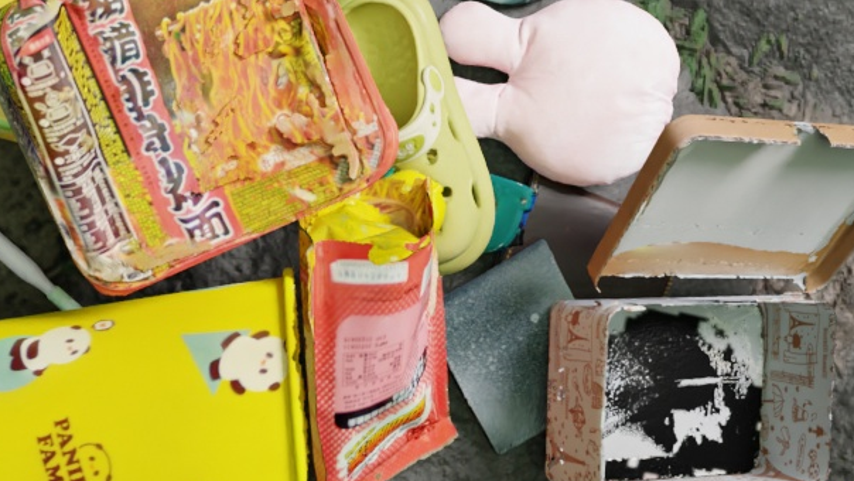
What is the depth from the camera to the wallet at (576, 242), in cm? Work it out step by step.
Edges: (532, 178), (666, 291)
Actual span parallel to the image plane ≈ 11.8 cm
Apparent span = √((666 − 532)² + (291 − 178)²) = 175 px
Focal length ≈ 1300 px
Depth = focal length × actual span ÷ apparent span = 1300 × 11.8 ÷ 175 = 87.7 cm
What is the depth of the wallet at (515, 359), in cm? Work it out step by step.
Edges: (509, 257), (507, 451)
Actual span parallel to the image plane ≈ 12.9 cm
Apparent span = √((509 − 507)² + (451 − 257)²) = 194 px
Depth = focal length × actual span ÷ apparent span = 1300 × 12.9 ÷ 194 = 86.4 cm
